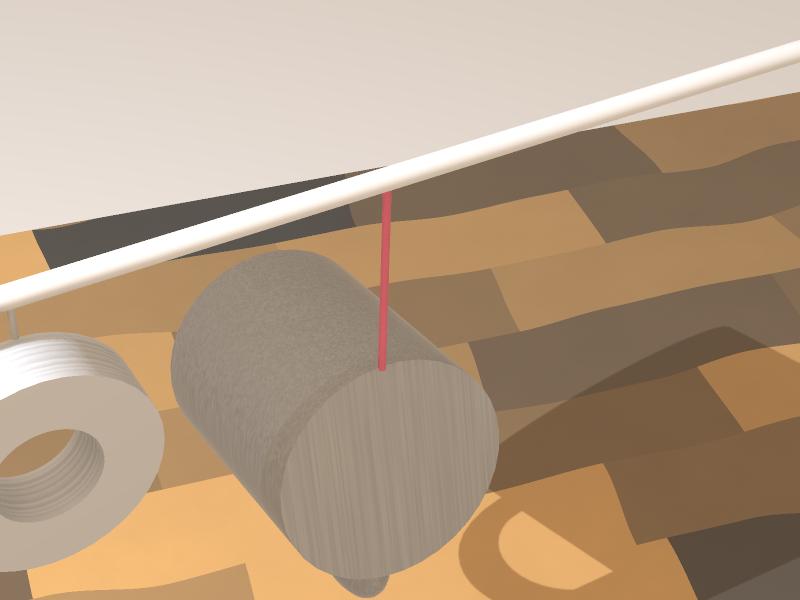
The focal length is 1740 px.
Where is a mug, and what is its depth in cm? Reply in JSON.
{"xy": [334, 416], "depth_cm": 53.0}
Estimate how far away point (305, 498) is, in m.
0.538
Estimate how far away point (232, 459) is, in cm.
56.8
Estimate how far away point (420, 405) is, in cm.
54.5
